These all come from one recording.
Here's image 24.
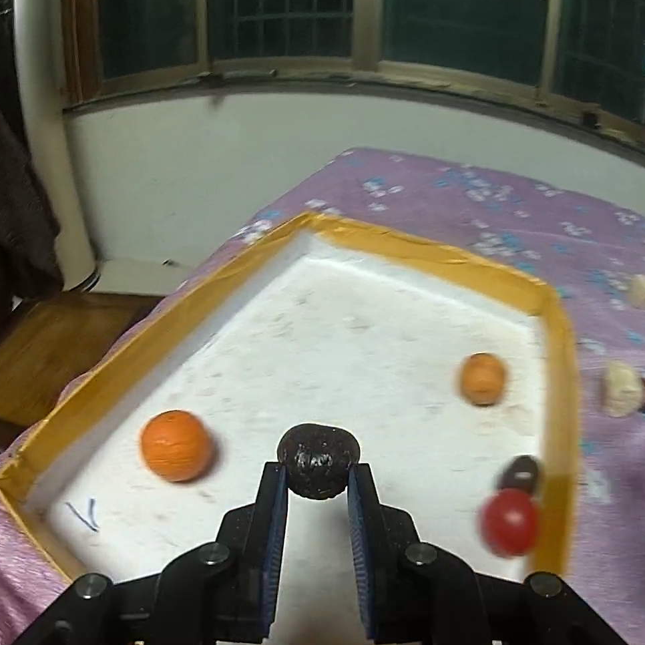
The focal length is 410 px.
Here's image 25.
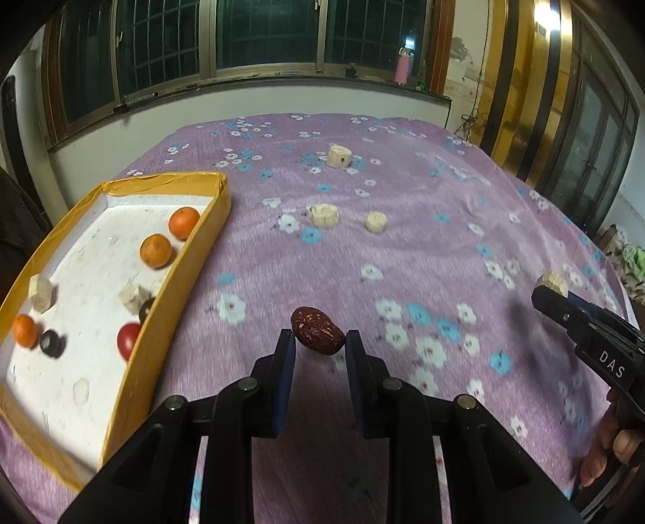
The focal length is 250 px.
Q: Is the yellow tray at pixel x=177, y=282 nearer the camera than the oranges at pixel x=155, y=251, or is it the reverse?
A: The yellow tray
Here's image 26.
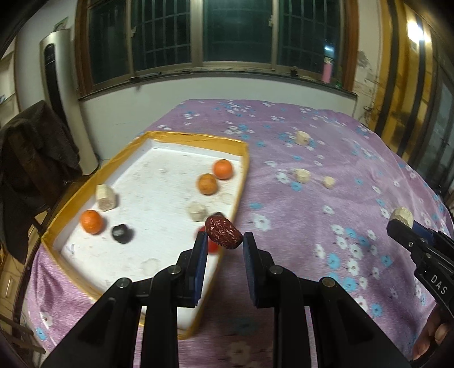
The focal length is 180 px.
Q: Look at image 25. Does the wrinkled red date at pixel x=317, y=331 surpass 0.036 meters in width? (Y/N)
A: N
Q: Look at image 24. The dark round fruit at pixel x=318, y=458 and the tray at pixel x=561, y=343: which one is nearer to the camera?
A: The dark round fruit
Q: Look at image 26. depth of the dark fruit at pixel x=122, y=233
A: 0.181 meters
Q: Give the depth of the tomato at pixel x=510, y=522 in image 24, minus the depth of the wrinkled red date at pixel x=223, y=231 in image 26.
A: 0.042 meters
